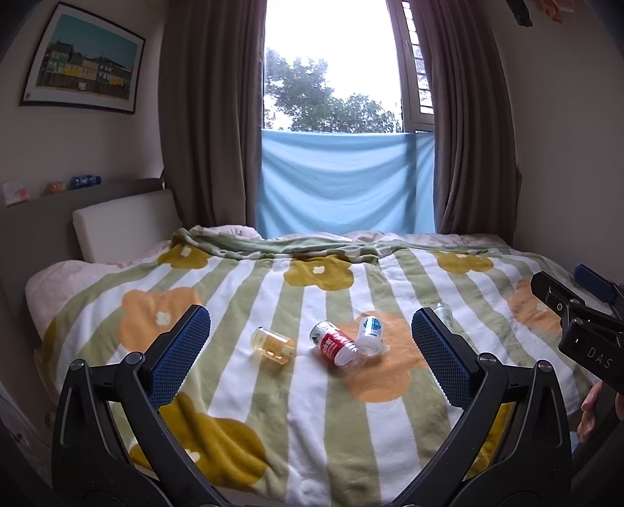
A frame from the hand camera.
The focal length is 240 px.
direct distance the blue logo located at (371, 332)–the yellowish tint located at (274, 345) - 20.1 cm
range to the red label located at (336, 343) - 43.8 cm
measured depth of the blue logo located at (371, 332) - 46.7 cm
